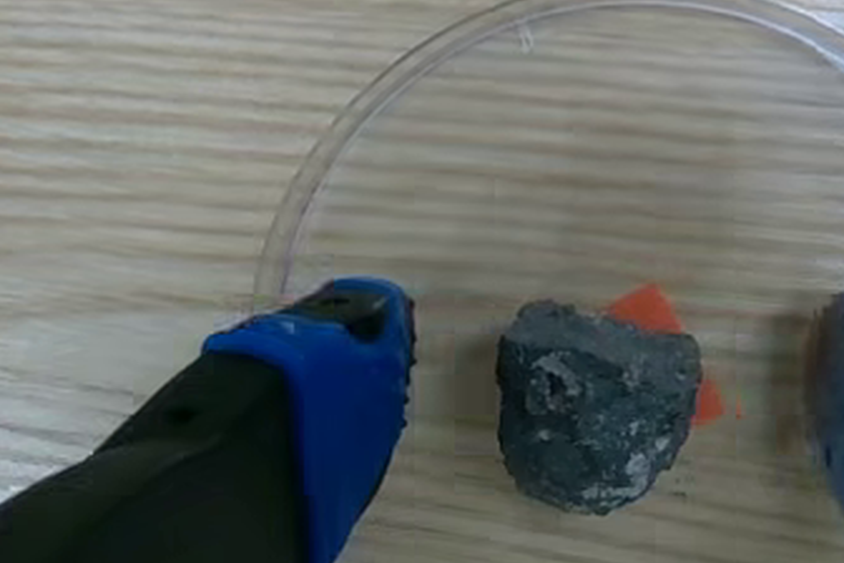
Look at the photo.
Could you tell me whether the dark stone at (599, 393) would fit into a gap 40 millimeters wide? yes
Along the viewing direction, how far away is the dark stone at (599, 393)? roughly 107 millimeters
